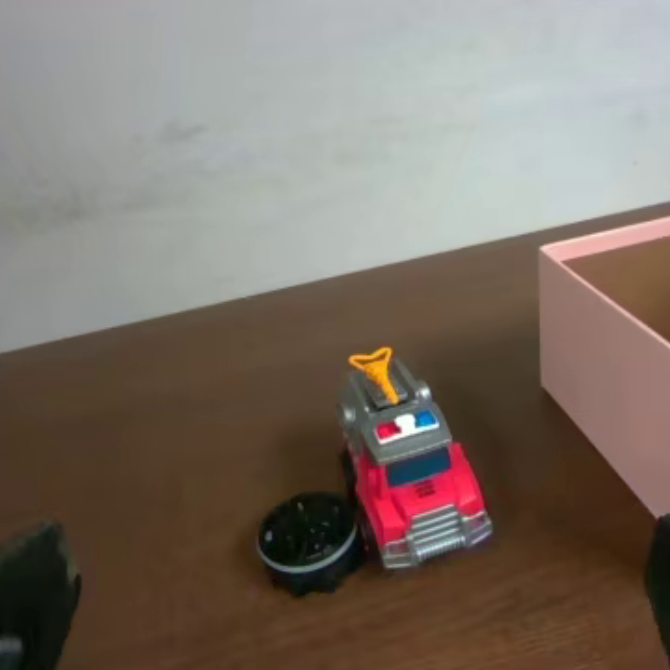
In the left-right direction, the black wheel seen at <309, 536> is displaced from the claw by 1.1 inches to the left.
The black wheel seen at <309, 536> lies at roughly 12.0 inches from the camera.
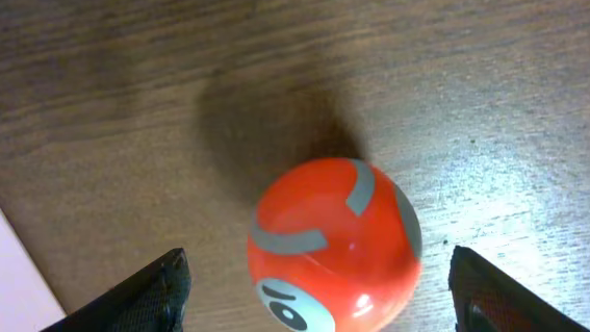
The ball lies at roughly 3.7 inches from the camera.
